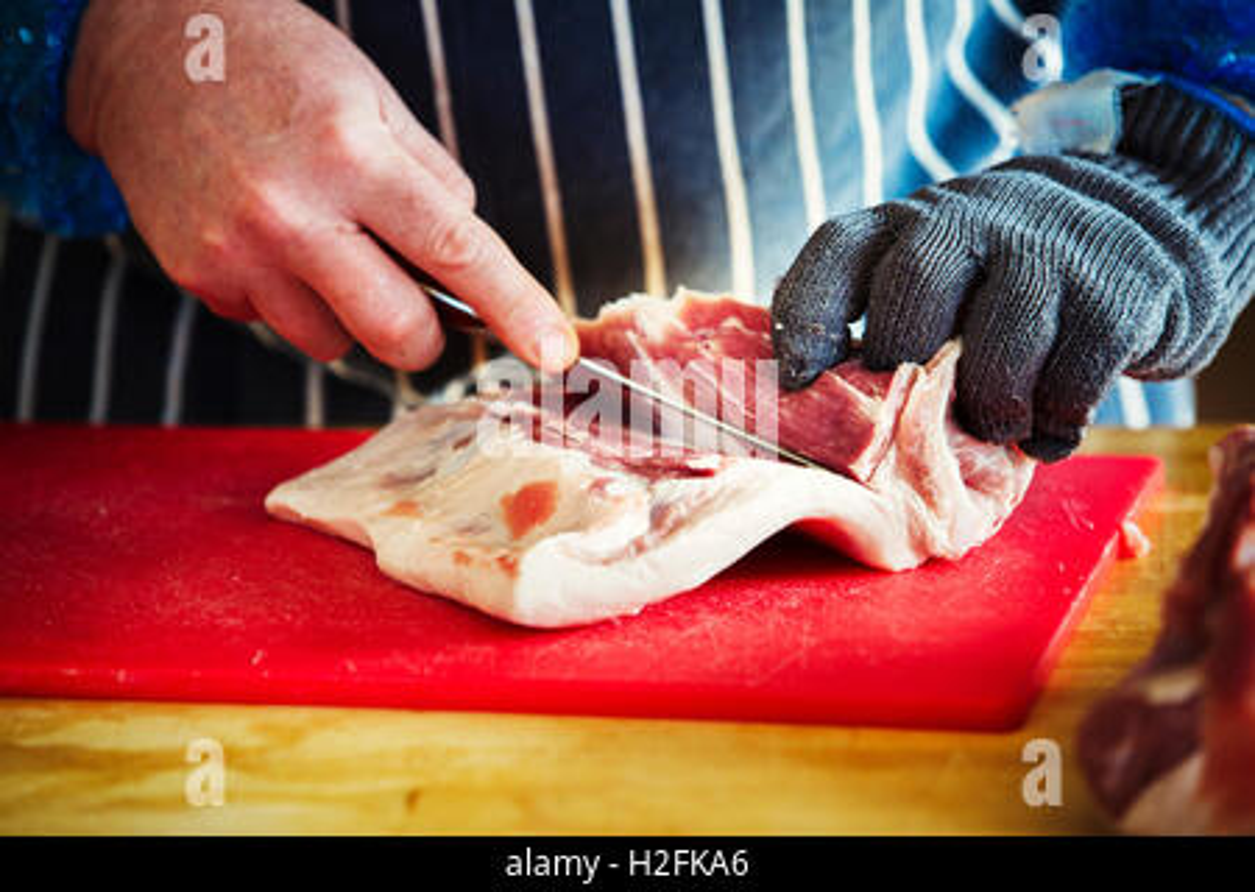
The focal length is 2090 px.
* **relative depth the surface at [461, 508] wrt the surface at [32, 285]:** -247 millimeters
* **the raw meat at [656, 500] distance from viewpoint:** 619 millimeters
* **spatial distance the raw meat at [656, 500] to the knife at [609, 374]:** 69 millimeters
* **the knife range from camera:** 675 millimeters
